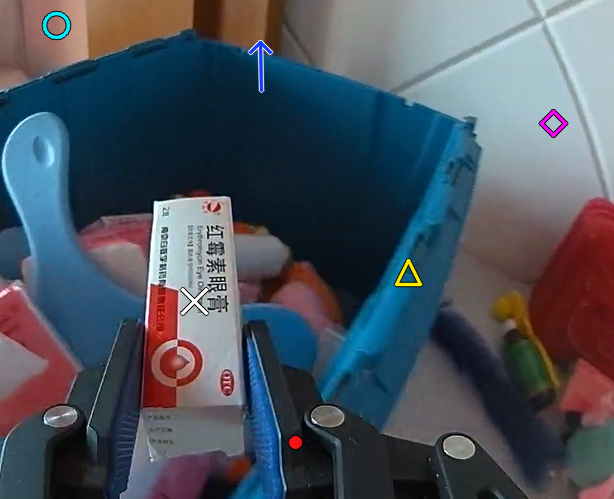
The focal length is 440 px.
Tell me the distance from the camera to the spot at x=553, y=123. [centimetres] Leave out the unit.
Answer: 60.0
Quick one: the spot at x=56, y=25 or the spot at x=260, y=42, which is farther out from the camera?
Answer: spot at x=56, y=25
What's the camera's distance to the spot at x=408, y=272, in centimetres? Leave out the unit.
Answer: 23.7
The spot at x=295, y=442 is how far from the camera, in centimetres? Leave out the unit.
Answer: 7.8
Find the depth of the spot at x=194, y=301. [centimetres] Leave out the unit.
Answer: 11.5
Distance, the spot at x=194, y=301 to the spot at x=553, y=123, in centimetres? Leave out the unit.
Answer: 68.0
